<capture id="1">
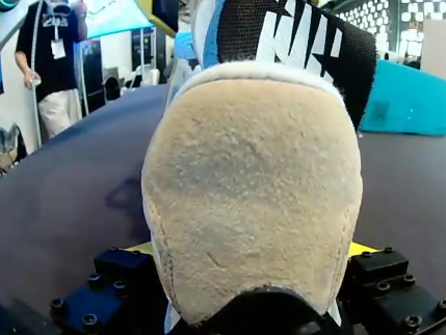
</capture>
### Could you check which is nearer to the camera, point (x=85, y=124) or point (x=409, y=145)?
point (x=409, y=145)

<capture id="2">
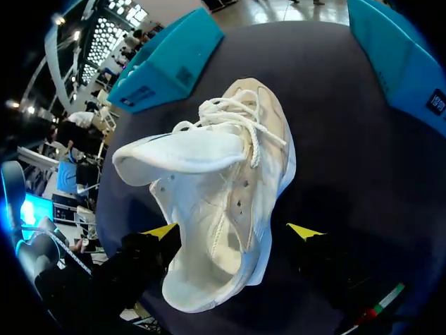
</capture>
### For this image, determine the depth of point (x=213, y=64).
0.317 meters

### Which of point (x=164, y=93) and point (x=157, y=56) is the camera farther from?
point (x=164, y=93)

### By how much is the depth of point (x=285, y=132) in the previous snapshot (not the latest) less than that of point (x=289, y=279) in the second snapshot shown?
0.087 meters

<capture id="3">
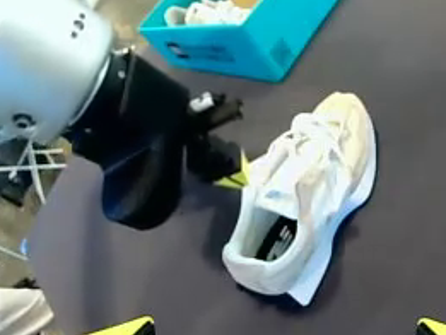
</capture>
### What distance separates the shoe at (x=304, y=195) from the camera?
0.366 meters

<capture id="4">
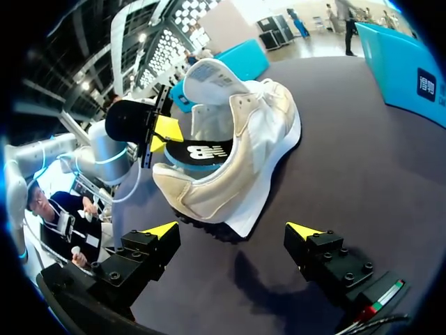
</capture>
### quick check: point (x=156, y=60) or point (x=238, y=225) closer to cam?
point (x=238, y=225)

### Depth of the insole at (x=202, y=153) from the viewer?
0.145 meters

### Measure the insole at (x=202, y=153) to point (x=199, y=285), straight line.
0.178 meters

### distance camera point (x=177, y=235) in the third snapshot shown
0.590 meters

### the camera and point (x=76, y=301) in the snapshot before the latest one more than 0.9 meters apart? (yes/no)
no

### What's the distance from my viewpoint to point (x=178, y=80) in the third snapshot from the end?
0.279 meters

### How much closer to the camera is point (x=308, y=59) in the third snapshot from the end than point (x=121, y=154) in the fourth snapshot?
0.100 meters

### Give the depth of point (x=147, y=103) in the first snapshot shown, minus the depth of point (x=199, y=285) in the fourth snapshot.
0.417 meters

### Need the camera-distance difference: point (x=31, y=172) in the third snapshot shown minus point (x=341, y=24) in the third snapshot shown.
2.367 meters

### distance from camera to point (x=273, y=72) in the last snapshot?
0.424 meters

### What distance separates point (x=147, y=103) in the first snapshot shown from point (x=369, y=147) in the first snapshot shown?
0.548 meters

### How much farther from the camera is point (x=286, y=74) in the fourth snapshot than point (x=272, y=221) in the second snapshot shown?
0.197 meters

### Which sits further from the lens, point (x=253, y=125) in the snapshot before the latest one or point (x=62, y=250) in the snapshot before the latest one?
point (x=62, y=250) in the snapshot before the latest one

